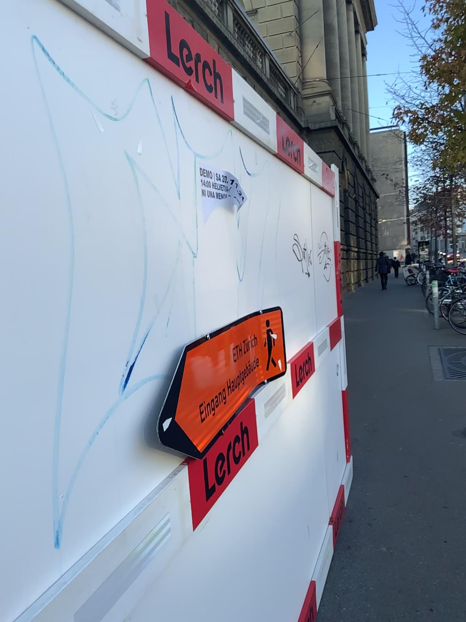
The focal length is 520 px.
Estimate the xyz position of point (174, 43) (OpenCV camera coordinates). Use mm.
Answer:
(-124, -563, 1120)

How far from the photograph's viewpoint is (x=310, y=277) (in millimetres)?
2541

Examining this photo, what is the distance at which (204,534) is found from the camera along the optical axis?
121 cm

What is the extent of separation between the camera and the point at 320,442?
2592mm

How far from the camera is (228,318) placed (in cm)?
144

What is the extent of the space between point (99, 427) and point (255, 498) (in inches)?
34.0

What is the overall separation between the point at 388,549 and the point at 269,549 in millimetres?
1304

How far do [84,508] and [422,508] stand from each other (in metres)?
2.82

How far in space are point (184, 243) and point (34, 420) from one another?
587 millimetres

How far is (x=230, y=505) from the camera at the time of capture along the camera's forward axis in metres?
1.37

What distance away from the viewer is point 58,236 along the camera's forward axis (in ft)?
2.47

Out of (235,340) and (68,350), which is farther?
(235,340)

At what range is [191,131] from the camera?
1230 millimetres

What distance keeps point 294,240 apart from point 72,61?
1474 mm

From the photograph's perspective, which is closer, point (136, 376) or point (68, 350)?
point (68, 350)

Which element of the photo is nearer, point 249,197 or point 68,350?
point 68,350

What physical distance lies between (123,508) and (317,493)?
178 centimetres

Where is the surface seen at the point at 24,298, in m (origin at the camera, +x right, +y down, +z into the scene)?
(-0.27, -0.01, 0.68)

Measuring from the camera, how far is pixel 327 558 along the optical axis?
258cm

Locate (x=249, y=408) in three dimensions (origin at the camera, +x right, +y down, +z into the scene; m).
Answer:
(0.05, 0.31, 1.52)

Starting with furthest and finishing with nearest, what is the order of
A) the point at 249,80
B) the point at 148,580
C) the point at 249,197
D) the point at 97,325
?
the point at 249,80 > the point at 249,197 > the point at 148,580 > the point at 97,325

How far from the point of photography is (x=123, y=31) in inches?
36.1

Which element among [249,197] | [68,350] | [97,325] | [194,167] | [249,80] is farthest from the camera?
[249,80]
